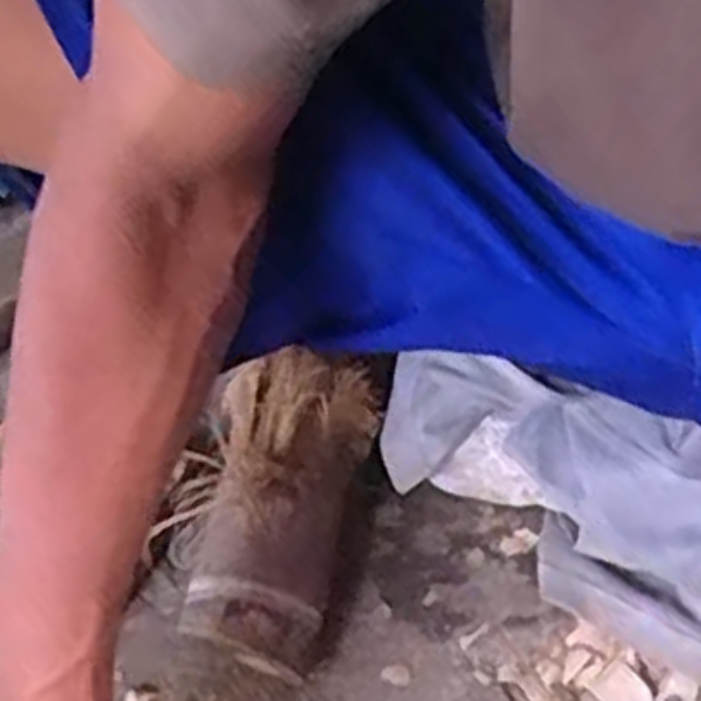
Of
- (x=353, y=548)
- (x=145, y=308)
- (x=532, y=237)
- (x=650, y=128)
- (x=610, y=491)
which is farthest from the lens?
(x=353, y=548)

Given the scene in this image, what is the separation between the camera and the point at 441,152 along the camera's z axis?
0.482 m

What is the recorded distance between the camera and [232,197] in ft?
1.345

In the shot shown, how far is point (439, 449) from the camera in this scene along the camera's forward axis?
608mm

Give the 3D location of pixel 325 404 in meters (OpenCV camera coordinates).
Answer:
(-0.014, 0.030, 0.625)

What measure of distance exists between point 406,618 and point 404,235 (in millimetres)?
251

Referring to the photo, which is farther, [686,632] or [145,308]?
[686,632]

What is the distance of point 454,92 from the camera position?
47.9 centimetres

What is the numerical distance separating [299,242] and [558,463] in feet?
0.657

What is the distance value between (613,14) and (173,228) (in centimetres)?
19.8

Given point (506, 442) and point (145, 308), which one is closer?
point (145, 308)

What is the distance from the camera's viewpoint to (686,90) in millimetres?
272

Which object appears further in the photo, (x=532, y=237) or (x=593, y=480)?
(x=593, y=480)

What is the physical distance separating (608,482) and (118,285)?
0.981 ft

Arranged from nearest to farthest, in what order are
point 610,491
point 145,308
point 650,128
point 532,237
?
1. point 650,128
2. point 145,308
3. point 532,237
4. point 610,491

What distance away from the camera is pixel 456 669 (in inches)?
24.63

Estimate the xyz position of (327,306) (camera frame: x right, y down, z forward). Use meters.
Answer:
(-0.011, -0.020, 0.523)

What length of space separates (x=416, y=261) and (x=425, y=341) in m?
0.044

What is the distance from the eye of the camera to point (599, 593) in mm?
619

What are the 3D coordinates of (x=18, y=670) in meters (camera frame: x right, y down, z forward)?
(-0.124, 0.119, 0.431)

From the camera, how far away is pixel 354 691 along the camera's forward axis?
2.048ft

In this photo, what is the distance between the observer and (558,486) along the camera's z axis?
0.603 m

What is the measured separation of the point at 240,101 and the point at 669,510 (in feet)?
1.137
